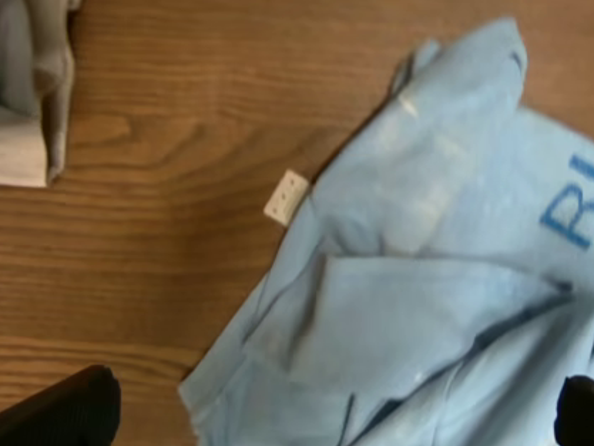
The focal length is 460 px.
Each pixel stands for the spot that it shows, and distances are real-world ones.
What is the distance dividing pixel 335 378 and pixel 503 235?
0.12 m

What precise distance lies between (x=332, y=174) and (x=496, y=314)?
115 millimetres

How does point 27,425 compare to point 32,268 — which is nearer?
point 27,425

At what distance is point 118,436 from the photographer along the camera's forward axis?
0.884 ft

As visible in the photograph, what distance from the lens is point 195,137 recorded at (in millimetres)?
250

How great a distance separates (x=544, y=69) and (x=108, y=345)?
0.912 feet

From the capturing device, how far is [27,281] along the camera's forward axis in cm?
26.6

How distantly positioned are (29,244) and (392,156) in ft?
0.66

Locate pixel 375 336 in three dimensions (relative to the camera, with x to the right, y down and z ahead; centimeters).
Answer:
(4.1, 6.0, 23.9)

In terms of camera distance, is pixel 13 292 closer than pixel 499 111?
No

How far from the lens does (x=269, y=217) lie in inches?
9.85

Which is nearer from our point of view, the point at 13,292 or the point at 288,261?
the point at 288,261

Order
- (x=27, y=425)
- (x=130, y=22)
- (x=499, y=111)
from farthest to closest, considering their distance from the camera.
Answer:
(x=130, y=22)
(x=499, y=111)
(x=27, y=425)

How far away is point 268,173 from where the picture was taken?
0.25 m

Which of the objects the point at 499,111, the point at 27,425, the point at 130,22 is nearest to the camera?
the point at 27,425

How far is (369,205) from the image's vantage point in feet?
0.76

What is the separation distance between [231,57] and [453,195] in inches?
5.35

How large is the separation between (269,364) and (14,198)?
16.4cm

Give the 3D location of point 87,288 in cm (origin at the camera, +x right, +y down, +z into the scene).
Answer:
(-11.4, 3.6, 26.4)

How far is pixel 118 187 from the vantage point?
0.842 feet

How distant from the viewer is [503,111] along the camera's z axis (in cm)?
22.6

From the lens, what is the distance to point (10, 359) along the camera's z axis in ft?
0.89

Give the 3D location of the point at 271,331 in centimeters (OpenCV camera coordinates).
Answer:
(-1.3, 5.9, 25.4)
